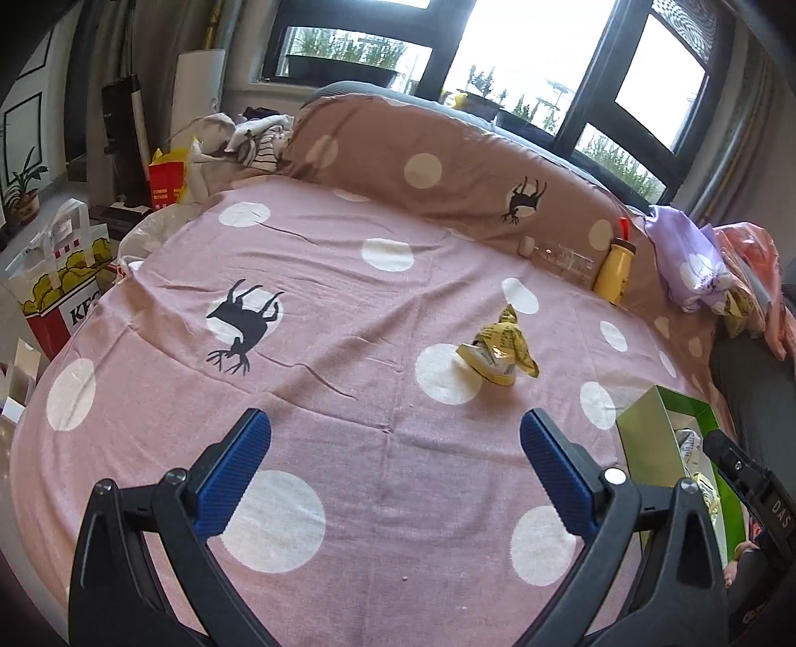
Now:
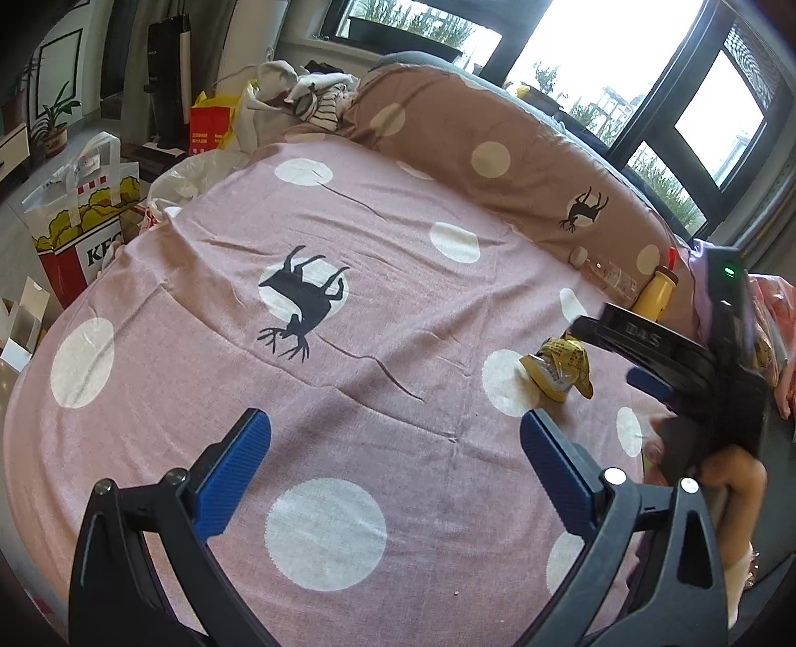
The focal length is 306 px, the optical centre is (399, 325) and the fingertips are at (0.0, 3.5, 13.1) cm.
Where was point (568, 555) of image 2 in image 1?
[536, 536]
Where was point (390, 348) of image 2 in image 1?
[318, 354]
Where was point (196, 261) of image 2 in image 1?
[154, 303]
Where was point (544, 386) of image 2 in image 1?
[484, 372]
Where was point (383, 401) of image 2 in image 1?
[316, 401]
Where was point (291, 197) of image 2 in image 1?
[232, 239]
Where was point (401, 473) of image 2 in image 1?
[335, 463]
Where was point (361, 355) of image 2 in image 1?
[293, 364]
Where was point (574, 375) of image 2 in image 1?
[510, 355]
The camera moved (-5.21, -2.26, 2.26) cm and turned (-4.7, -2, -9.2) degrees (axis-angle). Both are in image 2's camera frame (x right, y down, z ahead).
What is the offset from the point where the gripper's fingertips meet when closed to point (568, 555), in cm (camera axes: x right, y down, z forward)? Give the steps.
Same point in image 1: (536, 536)
Lens distortion: too large to triangulate
Depth by eye ≈ 17.0 cm
Right of the camera ≈ 14.1 cm
Down from the camera ≈ 19.1 cm
From the fingertips = (right, down, depth) − fingertips = (14.1, 19.1, 17.0) − (0.0, 3.5, 13.1) = (14.1, 15.6, 3.9) cm
Between the fingers? no
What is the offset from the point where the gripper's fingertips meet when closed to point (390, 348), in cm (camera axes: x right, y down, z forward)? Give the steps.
Same point in image 1: (318, 354)
Lens distortion: small
Without the rotation = (318, 354) rotated by (4.7, 2, 9.2) degrees = (328, 316)
Parallax in x = 328 − 390 = -62 px
Pixels from centre = 328 − 399 = -71 px
Depth = (focal length × move right − pixels from centre × move ahead) ÷ parallax = (306 × (-5.21) − (-71) × 2.26) ÷ (-62) = (-1594.26 − (-160.46)) ÷ (-62) = -1433.8 ÷ (-62) = 23.1 cm
Right of the camera = (x − centre x) × depth ÷ focal length = (390 − 399) × 23.1 ÷ 306 = -0.7 cm
Down from the camera = (y − centre y) × depth ÷ focal length = (348 − 325) × 23.1 ÷ 306 = 1.7 cm
From the fingertips = (right, down, depth) − fingertips = (-0.7, 1.7, 23.1) − (0.0, 3.5, 13.1) = (-0.7, -1.8, 10.0) cm
Between the fingers? no
